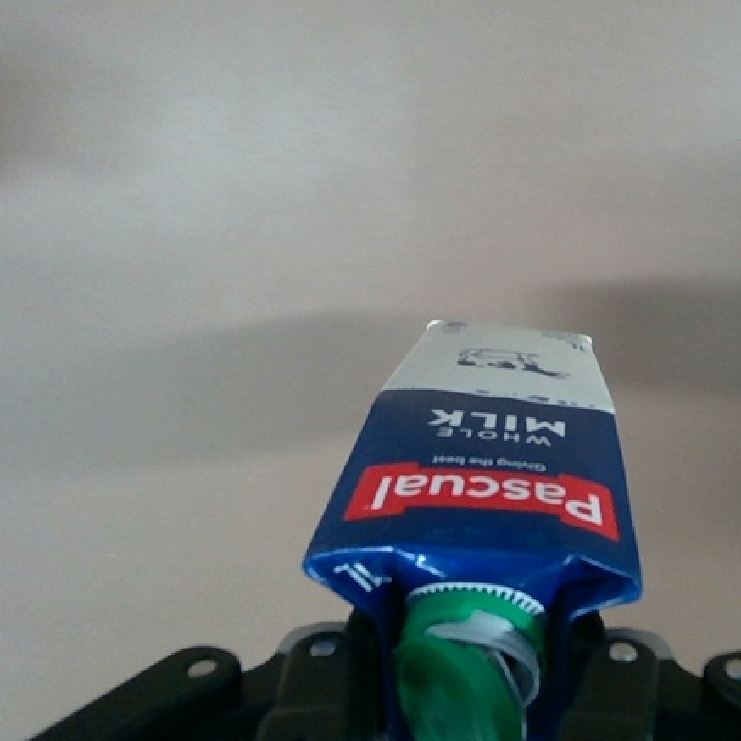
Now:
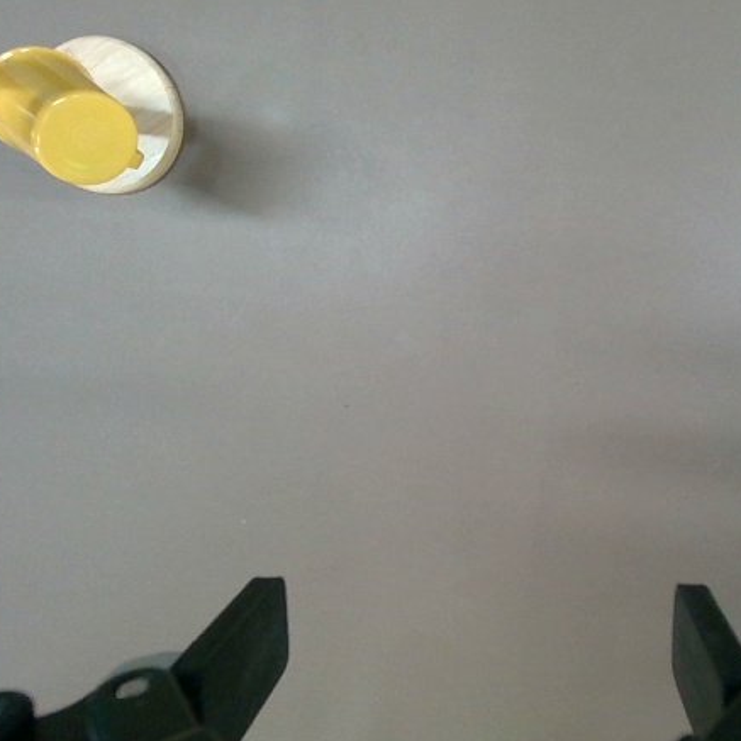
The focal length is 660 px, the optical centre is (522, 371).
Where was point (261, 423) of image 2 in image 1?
[95, 441]
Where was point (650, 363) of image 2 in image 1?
[557, 273]
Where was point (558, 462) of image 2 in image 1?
hidden
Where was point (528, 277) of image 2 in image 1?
[369, 190]
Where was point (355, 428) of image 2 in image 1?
[208, 426]
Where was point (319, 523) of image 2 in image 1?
[203, 542]
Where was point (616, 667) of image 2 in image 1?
hidden
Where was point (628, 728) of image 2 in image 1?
hidden
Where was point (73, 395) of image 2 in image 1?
out of view
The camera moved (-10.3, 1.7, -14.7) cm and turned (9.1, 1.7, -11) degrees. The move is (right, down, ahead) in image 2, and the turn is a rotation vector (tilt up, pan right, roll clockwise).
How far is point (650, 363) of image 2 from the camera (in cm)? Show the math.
Match in image 1: (557, 273)
Lens distortion: small
Corrected for the turn = (557, 273) rotated by (-9.1, -1.7, 11) degrees = (545, 384)
Disparity in x = 545 - 650 = -105 px
Pixels from centre = 545 - 522 = 23 px
Depth = (focal length * move right - pixels from centre * move ahead) / disparity = (660 * (-10.3) - 23 * (-14.7)) / (-105) = (-6798 - (-338.1)) / (-105) = -6459.9 / (-105) = 61.5 cm
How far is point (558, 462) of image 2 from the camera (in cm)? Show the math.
Match in image 1: hidden, so can't triangulate
Estimated depth ≈ 62.6 cm
